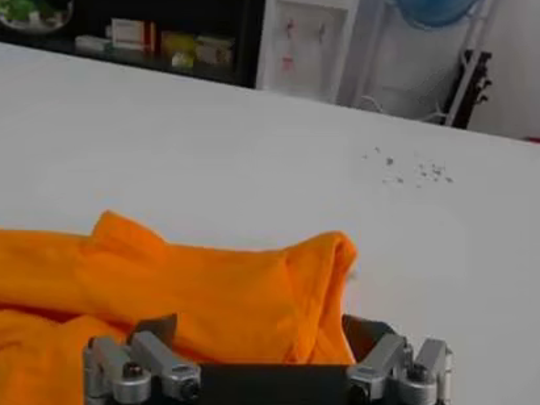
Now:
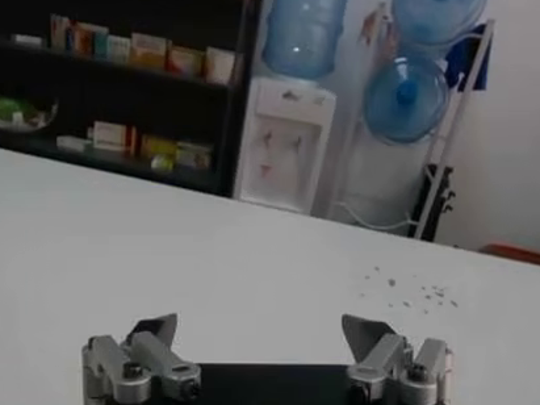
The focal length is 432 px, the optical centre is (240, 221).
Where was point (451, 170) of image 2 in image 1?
[489, 56]
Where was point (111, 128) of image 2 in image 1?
[128, 25]
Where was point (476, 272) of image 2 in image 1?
[480, 153]
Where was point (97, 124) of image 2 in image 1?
[115, 21]
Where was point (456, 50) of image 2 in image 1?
out of view
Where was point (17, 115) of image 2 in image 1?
[34, 15]
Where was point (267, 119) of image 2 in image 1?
[289, 5]
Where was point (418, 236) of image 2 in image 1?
[446, 128]
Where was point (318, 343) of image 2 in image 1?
[308, 212]
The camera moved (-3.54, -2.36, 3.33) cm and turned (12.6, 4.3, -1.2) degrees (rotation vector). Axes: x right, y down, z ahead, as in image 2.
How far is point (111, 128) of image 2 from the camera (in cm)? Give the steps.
In image 1: (128, 25)
Lens distortion: small
With the camera's turn undone = (128, 25) rotated by (-12.6, -4.3, 1.2) degrees = (105, 125)
Parallax in x = 105 - 111 = -6 px, too small to triangulate
Depth: about 185.6 cm
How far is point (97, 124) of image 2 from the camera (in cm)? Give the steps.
In image 1: (115, 21)
Lens distortion: small
With the camera's turn undone = (115, 21) rotated by (-12.6, -4.3, 1.2) degrees = (93, 121)
Parallax in x = 93 - 97 = -4 px, too small to triangulate
Depth: about 184.9 cm
